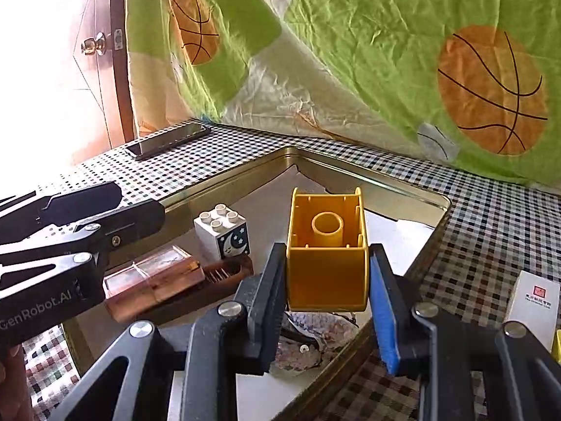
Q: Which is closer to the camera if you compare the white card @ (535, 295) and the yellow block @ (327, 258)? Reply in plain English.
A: Between the white card @ (535, 295) and the yellow block @ (327, 258), the one more in the foreground is the yellow block.
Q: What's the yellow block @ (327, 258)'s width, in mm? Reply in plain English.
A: The yellow block @ (327, 258) has a width of 30 mm.
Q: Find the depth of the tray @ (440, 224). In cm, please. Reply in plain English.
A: Relative to the camera, the tray @ (440, 224) sits at a depth of 21.3 cm.
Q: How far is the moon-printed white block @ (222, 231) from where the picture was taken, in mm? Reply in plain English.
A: The moon-printed white block @ (222, 231) is at a depth of 214 mm.
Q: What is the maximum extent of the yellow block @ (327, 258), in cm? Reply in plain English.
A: Along its longest axis, the yellow block @ (327, 258) measures 5.1 cm.
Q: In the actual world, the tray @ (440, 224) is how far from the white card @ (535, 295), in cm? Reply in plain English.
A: The real-world distance between the tray @ (440, 224) and the white card @ (535, 295) is approximately 9.8 cm.
